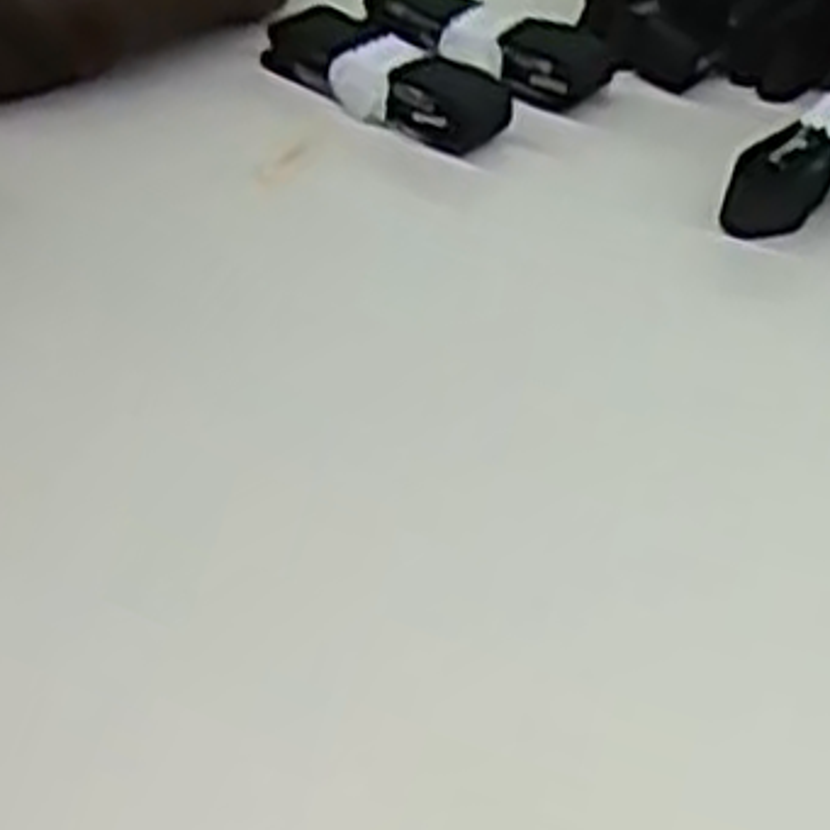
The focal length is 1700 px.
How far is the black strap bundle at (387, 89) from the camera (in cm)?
105.5
